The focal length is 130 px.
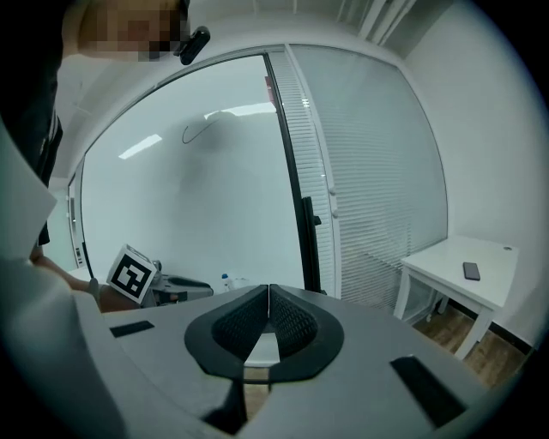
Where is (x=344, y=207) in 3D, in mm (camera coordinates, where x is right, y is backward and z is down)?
(345, -588, -59)

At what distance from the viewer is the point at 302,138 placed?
0.577 meters

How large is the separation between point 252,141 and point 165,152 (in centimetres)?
27.2

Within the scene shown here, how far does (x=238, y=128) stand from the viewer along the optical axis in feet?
0.964

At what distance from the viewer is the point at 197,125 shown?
0.958 feet

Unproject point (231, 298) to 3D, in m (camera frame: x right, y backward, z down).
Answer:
(-0.029, -0.077, 0.053)

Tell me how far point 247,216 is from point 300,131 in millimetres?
551

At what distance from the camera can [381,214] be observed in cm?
58.8

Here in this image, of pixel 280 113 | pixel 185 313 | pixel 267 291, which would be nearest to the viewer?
pixel 185 313

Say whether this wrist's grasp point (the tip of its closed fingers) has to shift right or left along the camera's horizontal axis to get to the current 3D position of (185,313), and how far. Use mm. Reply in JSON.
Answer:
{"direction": "left", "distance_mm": 41}

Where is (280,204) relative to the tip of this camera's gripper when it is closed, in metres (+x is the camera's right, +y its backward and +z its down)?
(0.023, -0.196, -0.088)

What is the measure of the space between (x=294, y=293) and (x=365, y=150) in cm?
80.9

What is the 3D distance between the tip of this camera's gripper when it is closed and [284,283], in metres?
0.232

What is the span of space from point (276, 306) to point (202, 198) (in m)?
0.305

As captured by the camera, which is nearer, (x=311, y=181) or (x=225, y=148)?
(x=225, y=148)

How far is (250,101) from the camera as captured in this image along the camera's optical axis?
0.950 feet

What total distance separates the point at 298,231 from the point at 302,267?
0.310 ft

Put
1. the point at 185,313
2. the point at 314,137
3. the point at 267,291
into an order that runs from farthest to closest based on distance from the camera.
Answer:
1. the point at 314,137
2. the point at 267,291
3. the point at 185,313

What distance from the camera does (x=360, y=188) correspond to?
582 mm

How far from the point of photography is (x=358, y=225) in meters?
0.593

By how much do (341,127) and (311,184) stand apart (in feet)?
1.259

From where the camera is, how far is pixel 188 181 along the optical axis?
0.299 m

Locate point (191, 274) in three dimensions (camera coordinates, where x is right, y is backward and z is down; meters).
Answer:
(-0.228, -0.309, 0.155)

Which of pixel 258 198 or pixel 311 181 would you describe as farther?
pixel 311 181

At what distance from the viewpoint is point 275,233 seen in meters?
0.305

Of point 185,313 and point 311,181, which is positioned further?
point 311,181

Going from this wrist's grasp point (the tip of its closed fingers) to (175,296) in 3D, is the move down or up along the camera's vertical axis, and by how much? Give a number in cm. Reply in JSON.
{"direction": "down", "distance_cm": 8.7}
